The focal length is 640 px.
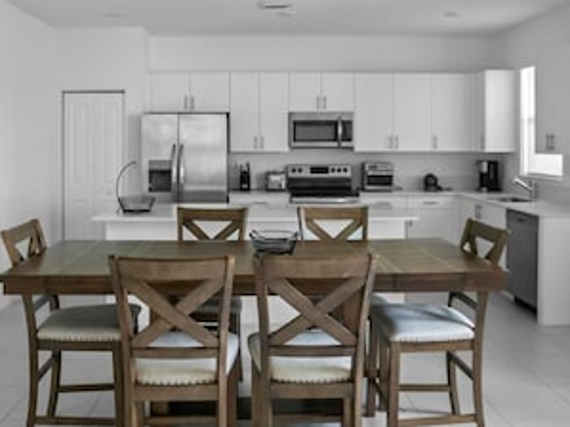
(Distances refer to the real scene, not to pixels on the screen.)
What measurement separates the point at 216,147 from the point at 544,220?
11.2 feet

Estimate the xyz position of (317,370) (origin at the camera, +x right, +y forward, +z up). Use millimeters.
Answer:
(125, 2627, -610)

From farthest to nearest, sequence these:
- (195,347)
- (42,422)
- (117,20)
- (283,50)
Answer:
(283,50) → (117,20) → (42,422) → (195,347)

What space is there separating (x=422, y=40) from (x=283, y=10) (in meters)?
2.42

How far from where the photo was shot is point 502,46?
24.3ft

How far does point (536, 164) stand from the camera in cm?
681

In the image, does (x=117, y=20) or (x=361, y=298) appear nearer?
(x=361, y=298)

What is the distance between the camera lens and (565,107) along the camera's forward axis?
5.36 m

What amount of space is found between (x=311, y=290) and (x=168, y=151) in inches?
177

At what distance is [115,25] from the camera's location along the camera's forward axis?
6.71 m

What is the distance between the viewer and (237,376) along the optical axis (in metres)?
3.17

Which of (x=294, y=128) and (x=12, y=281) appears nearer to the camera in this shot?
(x=12, y=281)

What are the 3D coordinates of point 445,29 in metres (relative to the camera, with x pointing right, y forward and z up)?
(1.81, 7.15, 2.09)

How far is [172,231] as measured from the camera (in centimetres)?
502

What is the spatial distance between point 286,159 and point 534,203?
286 cm

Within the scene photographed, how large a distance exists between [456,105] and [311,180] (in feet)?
6.16

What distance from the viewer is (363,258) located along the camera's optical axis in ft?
8.09

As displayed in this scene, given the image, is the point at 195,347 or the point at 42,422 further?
the point at 42,422

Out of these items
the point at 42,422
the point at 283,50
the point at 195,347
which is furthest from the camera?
the point at 283,50

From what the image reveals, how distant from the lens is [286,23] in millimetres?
6729

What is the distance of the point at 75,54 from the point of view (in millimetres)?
6829

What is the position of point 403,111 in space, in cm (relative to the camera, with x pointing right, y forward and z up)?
(136, 738, 119)

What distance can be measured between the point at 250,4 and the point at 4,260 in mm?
3202
